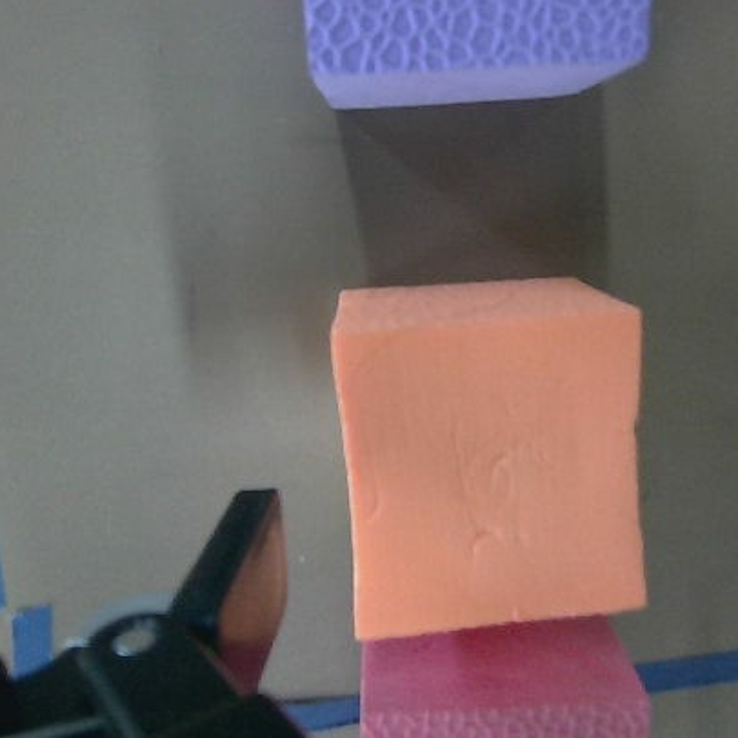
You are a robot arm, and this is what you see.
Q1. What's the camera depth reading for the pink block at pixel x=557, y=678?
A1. About 18.3 centimetres from the camera.

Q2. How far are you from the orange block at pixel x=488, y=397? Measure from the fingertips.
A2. roughly 2.2 centimetres

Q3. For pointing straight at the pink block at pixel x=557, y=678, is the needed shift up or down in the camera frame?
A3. Down.

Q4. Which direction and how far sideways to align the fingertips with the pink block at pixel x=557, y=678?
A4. About 0.6 centimetres to the right, I think.

